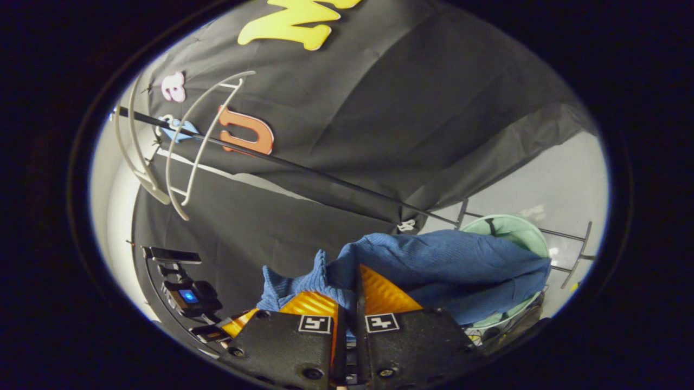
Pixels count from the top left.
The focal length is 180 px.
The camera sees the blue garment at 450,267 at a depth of 0.138 m.
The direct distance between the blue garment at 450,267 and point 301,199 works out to 0.820 m.
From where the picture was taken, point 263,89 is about 0.405 m away.
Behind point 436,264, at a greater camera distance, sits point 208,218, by 0.535 m.
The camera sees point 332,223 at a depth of 0.925 m.
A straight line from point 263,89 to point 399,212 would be 0.966 m long.
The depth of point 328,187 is 0.916 m.
